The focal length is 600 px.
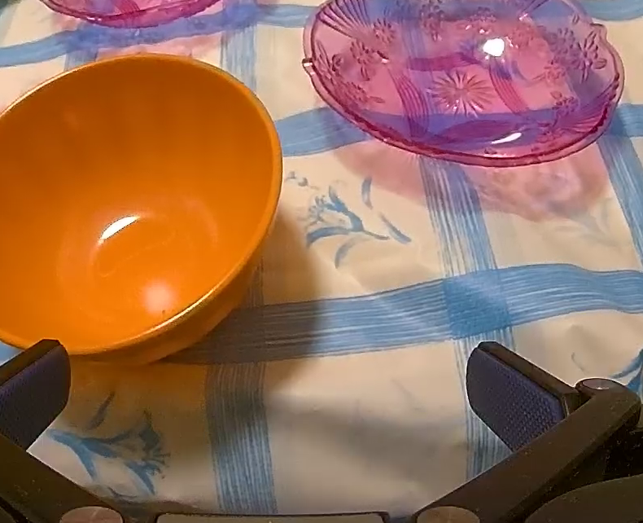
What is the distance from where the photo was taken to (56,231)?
28.8 centimetres

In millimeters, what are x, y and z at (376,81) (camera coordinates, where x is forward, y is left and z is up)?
(359, -35, 109)

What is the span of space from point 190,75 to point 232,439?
164mm

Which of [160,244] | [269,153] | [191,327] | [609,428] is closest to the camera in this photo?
[609,428]

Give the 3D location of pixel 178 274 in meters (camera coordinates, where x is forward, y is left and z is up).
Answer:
(0.293, 0.070, -0.007)

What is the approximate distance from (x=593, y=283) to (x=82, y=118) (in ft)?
0.866

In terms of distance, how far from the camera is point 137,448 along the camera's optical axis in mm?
254

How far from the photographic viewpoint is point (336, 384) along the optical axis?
0.261 m

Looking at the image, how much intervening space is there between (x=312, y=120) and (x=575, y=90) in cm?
16.4

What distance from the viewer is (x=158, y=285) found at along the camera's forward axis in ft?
0.952

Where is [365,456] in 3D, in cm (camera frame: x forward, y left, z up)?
(24.7, -1.9, -8.2)

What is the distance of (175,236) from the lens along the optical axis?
0.305m

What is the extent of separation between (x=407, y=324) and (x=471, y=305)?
3.1cm

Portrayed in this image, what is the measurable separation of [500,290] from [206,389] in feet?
0.456

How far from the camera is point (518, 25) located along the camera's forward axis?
0.371m

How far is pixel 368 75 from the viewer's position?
359 millimetres

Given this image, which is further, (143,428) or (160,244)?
(160,244)

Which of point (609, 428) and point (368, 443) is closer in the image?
point (609, 428)

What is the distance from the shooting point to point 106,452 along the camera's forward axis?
25.4 cm

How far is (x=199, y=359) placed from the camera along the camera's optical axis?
27.0 centimetres

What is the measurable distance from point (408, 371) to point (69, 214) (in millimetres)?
184

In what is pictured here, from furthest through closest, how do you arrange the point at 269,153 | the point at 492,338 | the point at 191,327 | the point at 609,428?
the point at 492,338 → the point at 269,153 → the point at 191,327 → the point at 609,428
